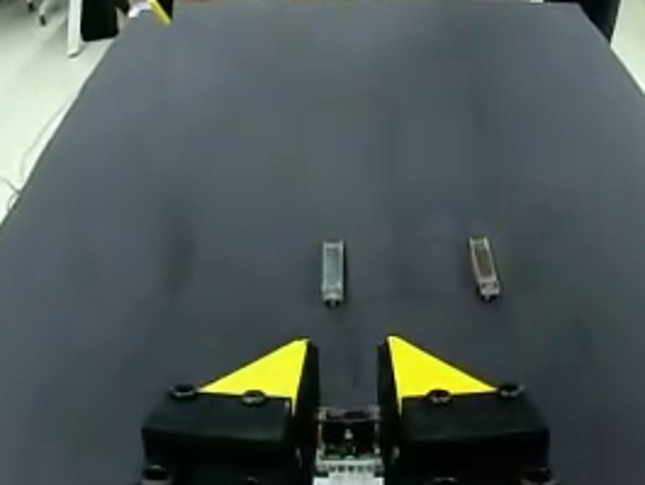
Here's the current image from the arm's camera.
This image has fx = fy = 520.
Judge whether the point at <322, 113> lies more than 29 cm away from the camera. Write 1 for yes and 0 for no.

1

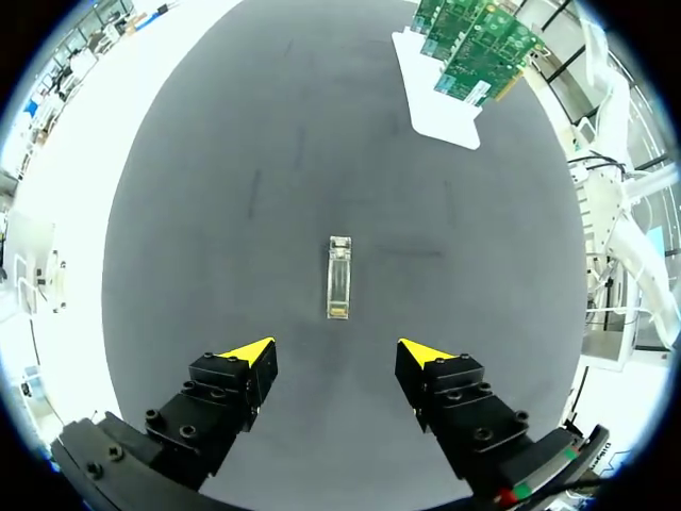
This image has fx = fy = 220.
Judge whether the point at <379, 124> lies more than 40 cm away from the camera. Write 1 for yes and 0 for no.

0

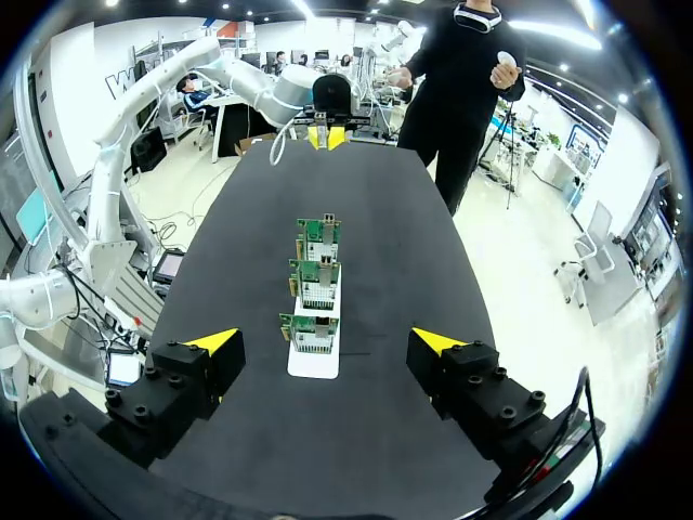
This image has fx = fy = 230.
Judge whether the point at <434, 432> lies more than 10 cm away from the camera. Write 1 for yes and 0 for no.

1

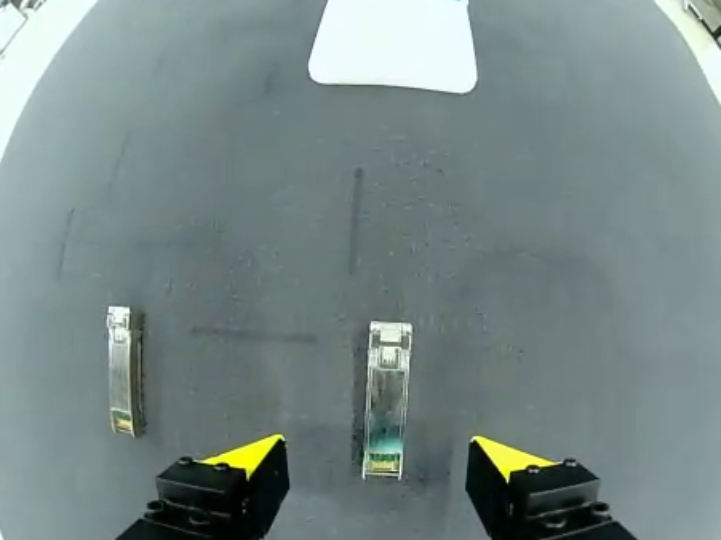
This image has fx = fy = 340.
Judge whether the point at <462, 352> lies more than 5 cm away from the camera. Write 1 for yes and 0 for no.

1

